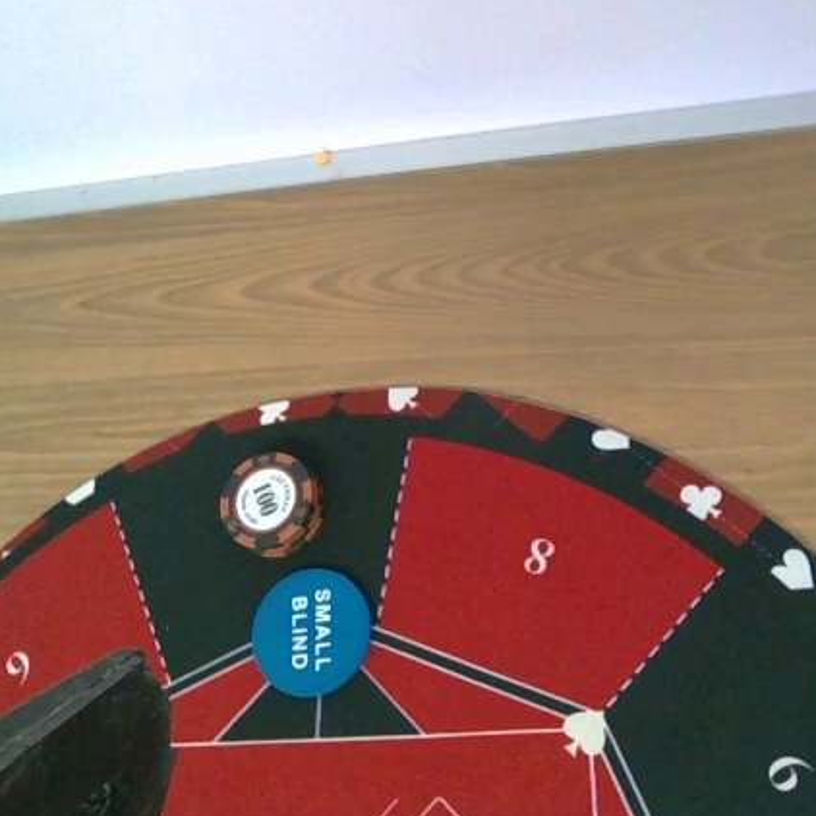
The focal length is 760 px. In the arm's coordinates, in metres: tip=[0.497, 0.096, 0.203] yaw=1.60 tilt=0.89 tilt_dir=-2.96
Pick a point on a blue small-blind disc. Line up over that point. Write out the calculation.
Blue small-blind disc: pixel (310, 623)
Spot straight below the gripper: (602, 735)
Error right in the picture ≈ -0.110 m
Error up in the picture ≈ 0.041 m
Picture right, in the arm's axes = (cos(yaw), sin(yaw)) = (cos(1.60), sin(1.60)) = (-0.029, 1.000)
Picture up, in the arm's axes = (-sin(yaw), cos(yaw)) = (-1.000, -0.029)
Move = error right × picture right + error up × picture up = -0.110 × (-0.029, 1.000) + 0.041 × (-1.000, -0.029) = (-0.038, -0.111) m
Target = tip + move = (0.497, 0.096) + (-0.038, -0.111) = (0.459, -0.015) m
Length of the move = √((-0.038)² + (-0.111)²) = 0.117 m
Lined up to begin with (within 0.02 m)? 0.117 ≥ 0.02, so no
